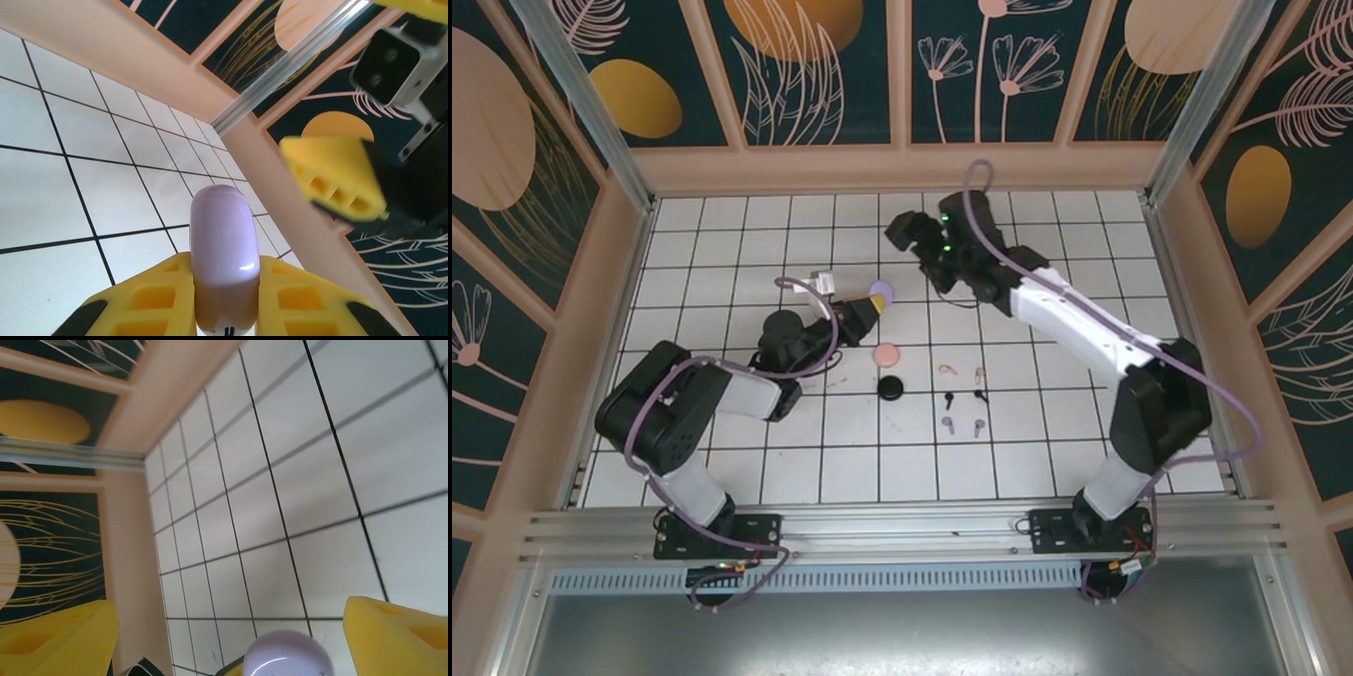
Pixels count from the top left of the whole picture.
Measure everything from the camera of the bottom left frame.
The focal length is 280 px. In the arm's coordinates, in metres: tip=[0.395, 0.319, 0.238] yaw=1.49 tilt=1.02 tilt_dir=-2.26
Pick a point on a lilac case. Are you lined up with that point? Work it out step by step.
Lilac case: at (287, 655)
Where the gripper would land if lowered straight down: (447, 556)
Offset right in the image ≈ -0.025 m
Offset up in the image ≈ -0.039 m
Image right, in the arm's axes = (cos(yaw), sin(yaw)) = (cos(1.49), sin(1.49)) = (0.081, 0.997)
Image up, in the arm's axes = (-sin(yaw), cos(yaw)) = (-0.997, 0.081)
Move = offset right * image right + offset up * image up = -0.025 * (0.081, 0.997) + (-0.039) * (-0.997, 0.081) = (0.037, -0.028) m
Goal = tip + move = (0.395, 0.319) + (0.037, -0.028) = (0.432, 0.291) m
Distance to move = sqrt(0.037^2 + (-0.028)^2) = 0.046 m
Lined up (within 0.02 m)? 0.046 >= 0.02, so no
